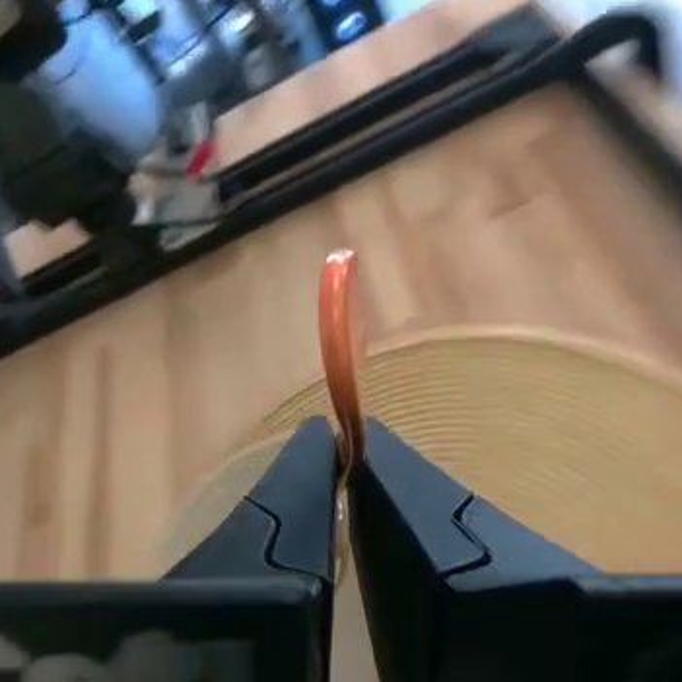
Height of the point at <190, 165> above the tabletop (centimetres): 4
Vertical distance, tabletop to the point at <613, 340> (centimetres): 0
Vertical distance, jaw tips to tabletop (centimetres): 24
